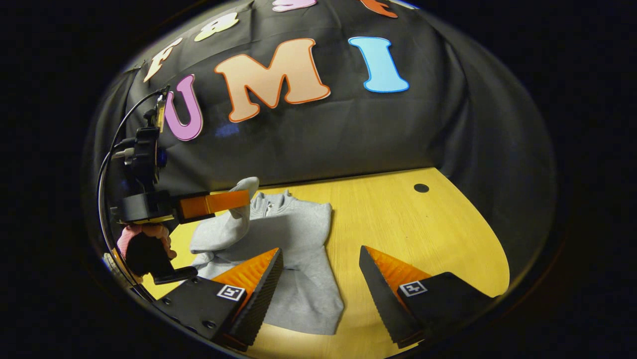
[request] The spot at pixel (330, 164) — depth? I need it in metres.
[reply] 0.573
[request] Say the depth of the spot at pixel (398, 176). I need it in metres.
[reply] 0.536
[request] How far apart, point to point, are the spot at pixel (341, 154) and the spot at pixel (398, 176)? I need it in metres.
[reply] 0.233
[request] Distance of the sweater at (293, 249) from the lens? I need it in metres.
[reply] 0.316
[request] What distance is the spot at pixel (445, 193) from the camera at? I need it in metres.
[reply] 0.395
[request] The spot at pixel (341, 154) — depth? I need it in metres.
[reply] 0.550
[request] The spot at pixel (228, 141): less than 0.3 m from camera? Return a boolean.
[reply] False
